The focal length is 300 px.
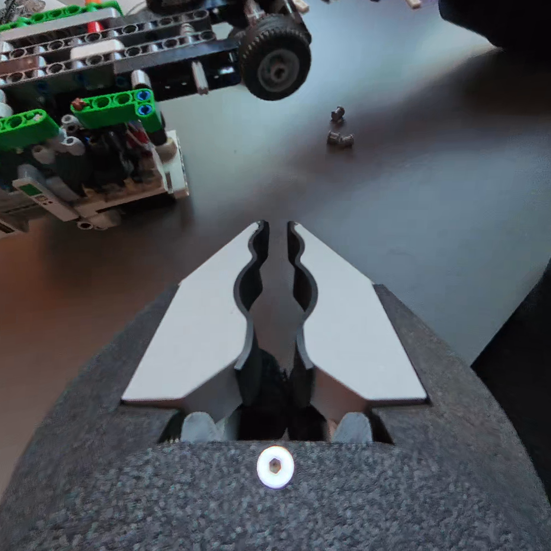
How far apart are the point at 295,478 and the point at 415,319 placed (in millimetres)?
53

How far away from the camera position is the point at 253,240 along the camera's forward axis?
0.12 m

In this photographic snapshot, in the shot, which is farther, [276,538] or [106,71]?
[106,71]

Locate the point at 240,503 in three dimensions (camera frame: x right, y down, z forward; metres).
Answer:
(-0.005, 0.034, 0.048)

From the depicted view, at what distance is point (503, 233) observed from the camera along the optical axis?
6.96 inches

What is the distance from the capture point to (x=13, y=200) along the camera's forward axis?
146mm

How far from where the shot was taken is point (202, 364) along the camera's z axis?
0.07 m

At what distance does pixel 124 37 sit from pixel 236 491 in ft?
0.55

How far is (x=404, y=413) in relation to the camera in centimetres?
6.3

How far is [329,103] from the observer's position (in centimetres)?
22.0

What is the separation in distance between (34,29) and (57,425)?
17.0cm

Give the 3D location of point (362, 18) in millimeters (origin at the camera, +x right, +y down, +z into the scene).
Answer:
(78, -229, 251)

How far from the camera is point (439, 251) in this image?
176 mm

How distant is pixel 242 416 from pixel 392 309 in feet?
0.34

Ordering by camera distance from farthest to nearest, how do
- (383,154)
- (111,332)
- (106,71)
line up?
(383,154)
(111,332)
(106,71)

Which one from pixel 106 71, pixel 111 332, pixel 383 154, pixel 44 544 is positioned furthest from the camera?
pixel 383 154

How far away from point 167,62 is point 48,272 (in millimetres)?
145

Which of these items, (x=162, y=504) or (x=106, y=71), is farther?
(x=106, y=71)

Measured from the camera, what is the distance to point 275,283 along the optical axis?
17.6 centimetres

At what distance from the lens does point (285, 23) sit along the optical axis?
0.356 feet

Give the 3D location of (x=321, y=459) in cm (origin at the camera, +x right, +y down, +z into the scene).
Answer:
(0.8, 3.1, 5.2)

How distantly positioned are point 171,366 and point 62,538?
32 mm
